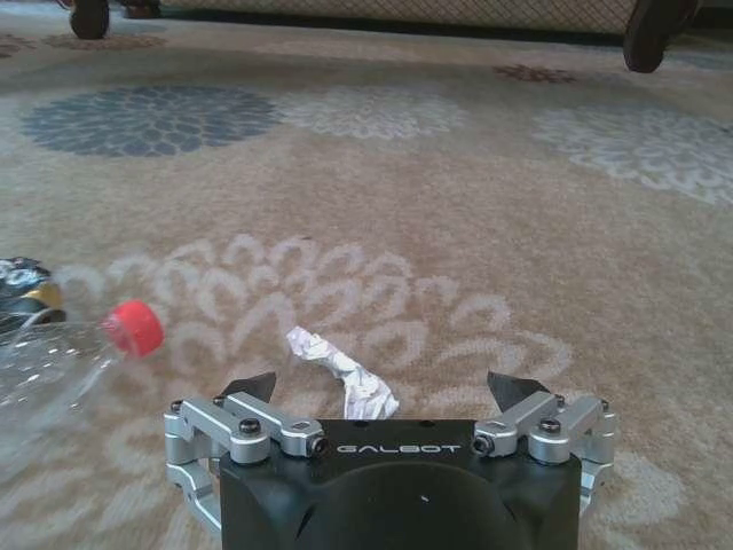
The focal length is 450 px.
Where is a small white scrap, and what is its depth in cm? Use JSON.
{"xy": [370, 400], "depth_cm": 25.1}
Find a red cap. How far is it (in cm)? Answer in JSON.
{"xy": [141, 332], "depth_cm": 25.0}
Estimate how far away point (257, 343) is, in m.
0.296
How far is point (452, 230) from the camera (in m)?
0.433
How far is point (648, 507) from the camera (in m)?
0.216
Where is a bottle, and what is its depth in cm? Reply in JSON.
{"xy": [57, 366], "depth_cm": 26.3}
